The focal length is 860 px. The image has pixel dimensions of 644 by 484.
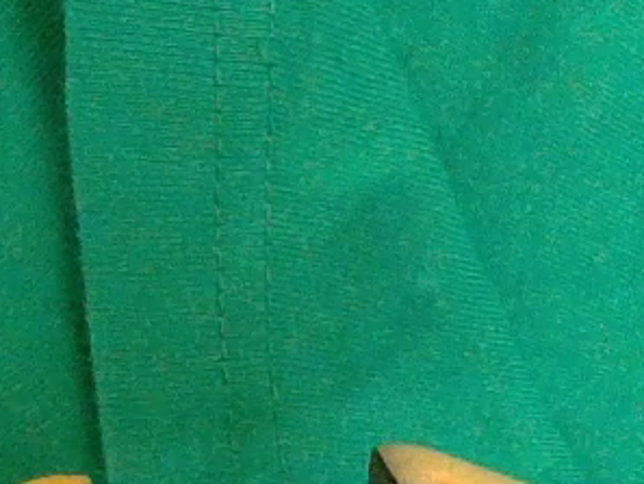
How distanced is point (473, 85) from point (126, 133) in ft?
0.144

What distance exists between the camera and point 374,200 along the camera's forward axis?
10.7 cm

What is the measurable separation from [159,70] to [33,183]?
0.78 inches

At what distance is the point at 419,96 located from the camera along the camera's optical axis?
0.354 feet

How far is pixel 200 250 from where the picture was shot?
10.2 centimetres

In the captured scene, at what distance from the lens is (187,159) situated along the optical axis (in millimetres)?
98

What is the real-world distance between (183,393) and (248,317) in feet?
0.041

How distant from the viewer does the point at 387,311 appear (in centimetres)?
11.2

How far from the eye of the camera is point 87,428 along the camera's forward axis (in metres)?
0.106

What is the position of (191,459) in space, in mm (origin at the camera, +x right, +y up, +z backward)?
(-17, -27, -109)

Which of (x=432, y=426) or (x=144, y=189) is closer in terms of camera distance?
(x=144, y=189)

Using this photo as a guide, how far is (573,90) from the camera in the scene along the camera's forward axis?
0.371 ft

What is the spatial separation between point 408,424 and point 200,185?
4.5cm

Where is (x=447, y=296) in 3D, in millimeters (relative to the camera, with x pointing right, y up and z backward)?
(16, -7, -115)

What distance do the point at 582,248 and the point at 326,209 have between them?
0.038 metres

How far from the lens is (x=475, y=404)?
12.0 cm

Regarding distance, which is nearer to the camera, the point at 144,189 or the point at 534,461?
the point at 144,189

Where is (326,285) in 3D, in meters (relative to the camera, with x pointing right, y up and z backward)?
(0.000, -0.005, -0.109)

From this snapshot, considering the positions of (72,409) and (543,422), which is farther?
(543,422)

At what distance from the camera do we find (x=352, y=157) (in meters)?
0.105

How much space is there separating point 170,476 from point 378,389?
0.029m
